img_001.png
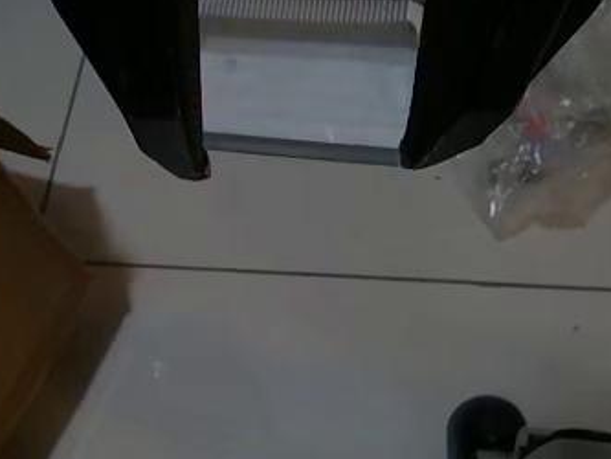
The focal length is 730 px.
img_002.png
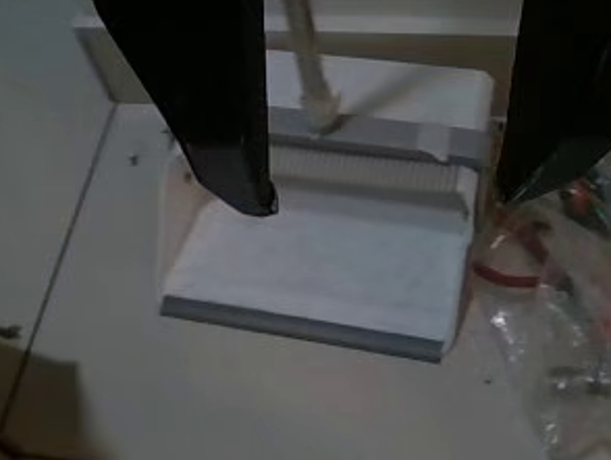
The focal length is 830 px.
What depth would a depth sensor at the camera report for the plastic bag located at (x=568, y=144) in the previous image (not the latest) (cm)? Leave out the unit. 62
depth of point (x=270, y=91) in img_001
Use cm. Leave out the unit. 69
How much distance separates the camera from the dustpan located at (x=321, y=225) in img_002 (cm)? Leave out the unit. 67
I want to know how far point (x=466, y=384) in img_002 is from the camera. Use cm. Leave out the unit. 59
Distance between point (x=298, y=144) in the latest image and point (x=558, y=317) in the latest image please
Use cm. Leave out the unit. 23
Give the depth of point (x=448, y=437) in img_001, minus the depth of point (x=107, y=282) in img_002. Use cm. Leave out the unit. -13
